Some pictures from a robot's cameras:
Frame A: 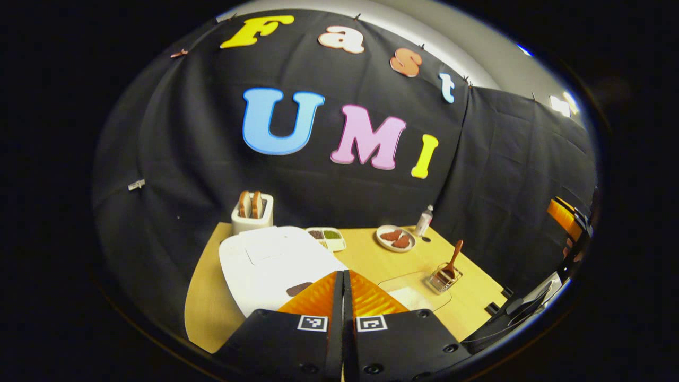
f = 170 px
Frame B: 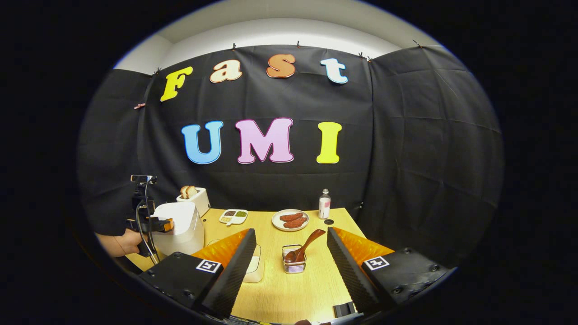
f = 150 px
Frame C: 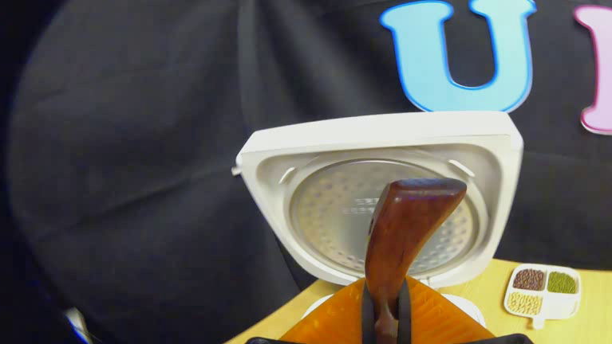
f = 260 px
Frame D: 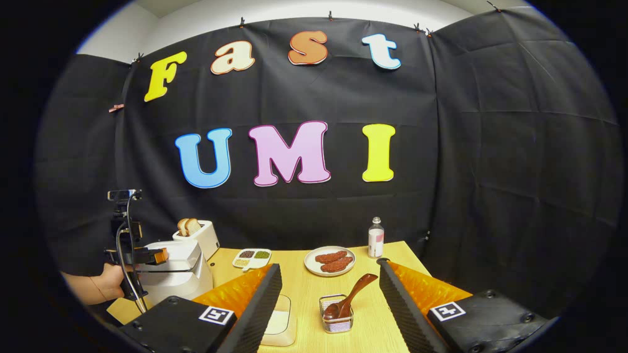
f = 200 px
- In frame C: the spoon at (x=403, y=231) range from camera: 8 centimetres
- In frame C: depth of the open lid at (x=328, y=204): 22 centimetres
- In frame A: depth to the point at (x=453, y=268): 45 centimetres
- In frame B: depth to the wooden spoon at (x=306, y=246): 38 centimetres
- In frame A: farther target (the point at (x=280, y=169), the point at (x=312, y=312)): the point at (x=280, y=169)
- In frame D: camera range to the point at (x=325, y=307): 39 centimetres
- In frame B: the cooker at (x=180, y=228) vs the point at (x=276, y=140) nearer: the cooker at (x=180, y=228)
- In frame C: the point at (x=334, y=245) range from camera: 26 centimetres
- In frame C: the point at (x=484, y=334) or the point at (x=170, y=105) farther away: the point at (x=170, y=105)
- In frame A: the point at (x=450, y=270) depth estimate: 45 centimetres
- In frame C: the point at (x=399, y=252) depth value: 9 centimetres
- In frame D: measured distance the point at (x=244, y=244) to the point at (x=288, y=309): 57 centimetres
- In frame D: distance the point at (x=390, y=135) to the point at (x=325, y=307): 85 centimetres
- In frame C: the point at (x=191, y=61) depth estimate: 65 centimetres
